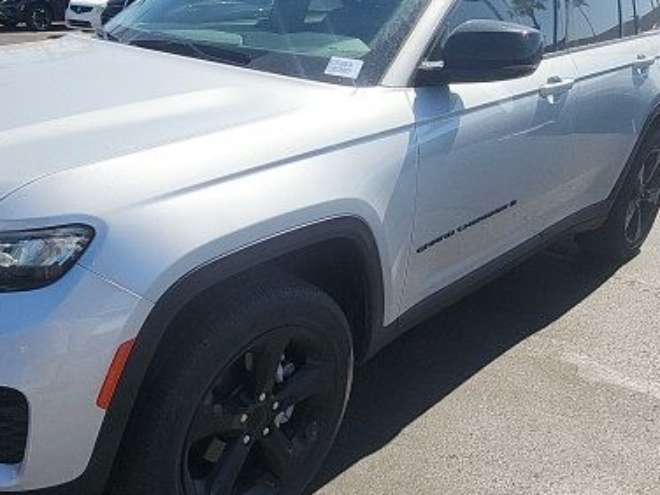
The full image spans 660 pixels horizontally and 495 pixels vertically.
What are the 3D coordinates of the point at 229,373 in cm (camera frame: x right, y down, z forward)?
(-29, 35, 218)

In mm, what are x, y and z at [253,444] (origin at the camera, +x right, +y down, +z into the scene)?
(-231, 588, 2331)

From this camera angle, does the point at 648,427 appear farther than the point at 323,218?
Yes

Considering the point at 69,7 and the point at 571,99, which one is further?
the point at 69,7

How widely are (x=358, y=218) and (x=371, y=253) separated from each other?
153 millimetres

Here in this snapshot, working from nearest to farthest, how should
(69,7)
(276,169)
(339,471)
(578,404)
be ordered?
1. (276,169)
2. (339,471)
3. (578,404)
4. (69,7)

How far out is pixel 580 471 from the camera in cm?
288

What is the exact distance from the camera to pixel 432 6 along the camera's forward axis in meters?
2.72

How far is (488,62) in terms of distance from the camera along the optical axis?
8.32 ft

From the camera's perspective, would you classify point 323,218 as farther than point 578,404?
No

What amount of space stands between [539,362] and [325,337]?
159 centimetres

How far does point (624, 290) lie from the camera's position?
14.7 ft

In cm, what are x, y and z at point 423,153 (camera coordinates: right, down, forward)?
(31, -31, 258)

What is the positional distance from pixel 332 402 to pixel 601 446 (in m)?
1.15

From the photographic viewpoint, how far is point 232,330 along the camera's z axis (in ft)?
6.57

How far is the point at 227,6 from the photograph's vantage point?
3.17 metres

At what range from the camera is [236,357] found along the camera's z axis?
2.07 metres

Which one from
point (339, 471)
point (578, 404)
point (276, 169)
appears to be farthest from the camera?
point (578, 404)

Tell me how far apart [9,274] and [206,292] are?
1.71 feet

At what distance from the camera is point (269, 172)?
2.06 meters

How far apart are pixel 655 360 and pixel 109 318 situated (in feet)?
9.32

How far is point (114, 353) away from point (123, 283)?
165 mm

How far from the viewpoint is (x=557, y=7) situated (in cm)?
354
